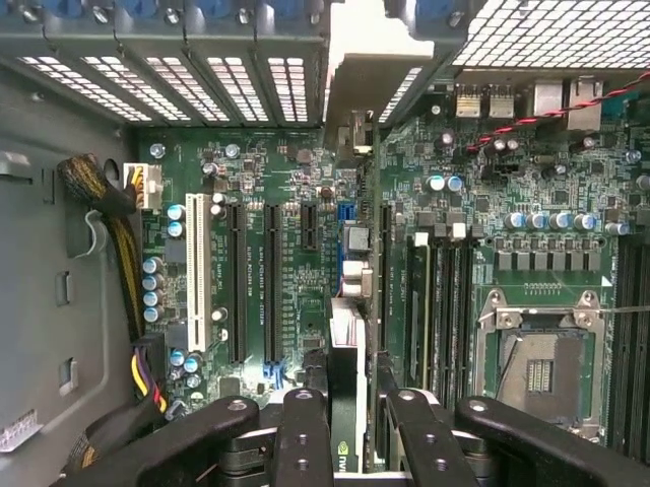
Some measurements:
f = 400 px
How much farther from the camera is the green motherboard at (466, 204) than the gpu at (346, 407)? Measure in inches. roughly 4.2 inches
Work out which of the surface at (34, 29) and the empty processor socket at (539, 369) is closer to the camera. the surface at (34, 29)
What's the camera's distance to the surface at (194, 77)? Measure in inches. roughly 5.8 inches
Between the surface at (71, 194) and the surface at (425, 433), what's closest to the camera? the surface at (425, 433)
